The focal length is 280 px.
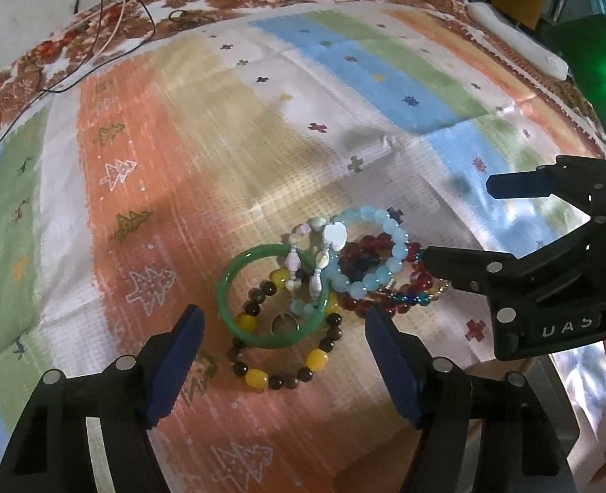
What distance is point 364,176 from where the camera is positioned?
228 mm

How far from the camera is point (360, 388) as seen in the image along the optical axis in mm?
163

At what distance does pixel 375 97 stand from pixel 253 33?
0.803 feet

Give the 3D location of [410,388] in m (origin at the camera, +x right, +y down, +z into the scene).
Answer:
(0.032, 0.042, 0.071)

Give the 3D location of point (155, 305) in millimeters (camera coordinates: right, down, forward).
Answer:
(-103, 42, 173)

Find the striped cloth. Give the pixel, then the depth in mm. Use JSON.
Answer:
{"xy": [190, 143], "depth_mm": 237}

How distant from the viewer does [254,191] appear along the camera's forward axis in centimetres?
21.5

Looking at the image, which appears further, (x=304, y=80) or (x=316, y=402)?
(x=304, y=80)

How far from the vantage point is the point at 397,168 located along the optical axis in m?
0.234

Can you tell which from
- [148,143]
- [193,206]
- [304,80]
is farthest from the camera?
[304,80]

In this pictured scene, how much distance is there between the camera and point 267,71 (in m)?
0.296

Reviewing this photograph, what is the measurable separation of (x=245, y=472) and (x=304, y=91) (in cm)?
35.0

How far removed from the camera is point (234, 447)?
0.442 feet

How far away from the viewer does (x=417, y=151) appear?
242 mm

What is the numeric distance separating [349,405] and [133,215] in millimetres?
219

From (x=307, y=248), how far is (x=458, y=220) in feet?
0.452

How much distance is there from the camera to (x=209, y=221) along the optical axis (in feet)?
0.661

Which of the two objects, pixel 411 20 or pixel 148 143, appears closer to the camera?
pixel 148 143
